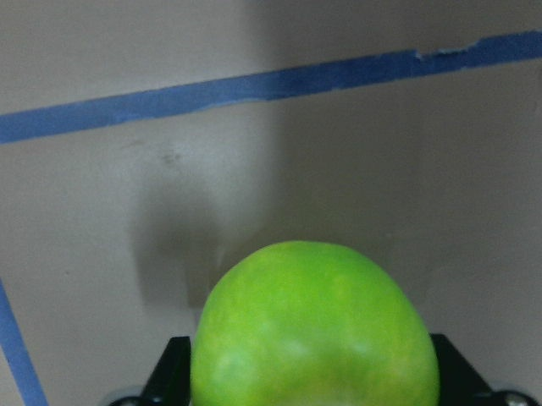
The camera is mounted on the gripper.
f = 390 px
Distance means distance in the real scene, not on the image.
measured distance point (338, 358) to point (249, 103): 9 centimeters
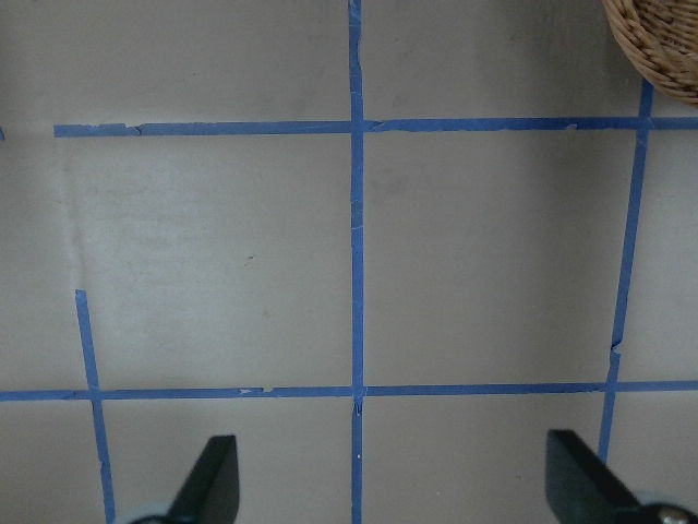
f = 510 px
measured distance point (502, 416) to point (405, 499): 13 centimeters
